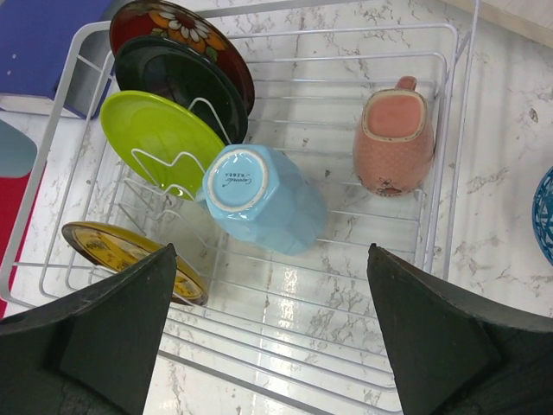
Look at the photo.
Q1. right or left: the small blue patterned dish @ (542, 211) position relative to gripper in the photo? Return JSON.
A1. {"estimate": "right"}

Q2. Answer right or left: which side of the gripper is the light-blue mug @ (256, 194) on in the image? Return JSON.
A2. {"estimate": "left"}

